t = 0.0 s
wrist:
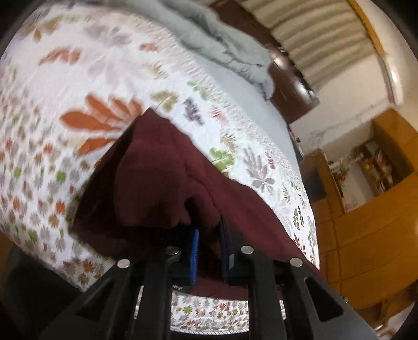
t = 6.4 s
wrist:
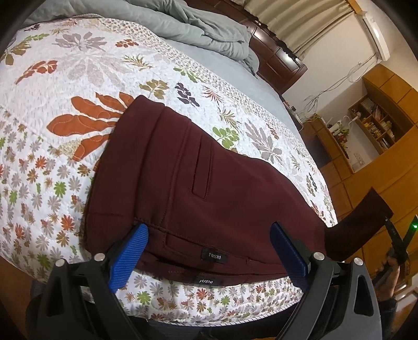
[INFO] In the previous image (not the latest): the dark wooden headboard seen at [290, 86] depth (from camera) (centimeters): 160.8
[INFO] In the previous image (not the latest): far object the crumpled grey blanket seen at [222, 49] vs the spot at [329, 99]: spot at [329, 99]
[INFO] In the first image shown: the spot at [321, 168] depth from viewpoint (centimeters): 200.7
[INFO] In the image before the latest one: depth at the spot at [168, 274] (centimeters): 6.0
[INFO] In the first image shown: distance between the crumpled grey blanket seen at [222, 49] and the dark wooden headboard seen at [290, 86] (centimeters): 133.7
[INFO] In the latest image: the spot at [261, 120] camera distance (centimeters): 58.7
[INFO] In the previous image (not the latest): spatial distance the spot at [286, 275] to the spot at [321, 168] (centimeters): 258.0
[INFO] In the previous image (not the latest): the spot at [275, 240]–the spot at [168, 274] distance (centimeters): 32.5
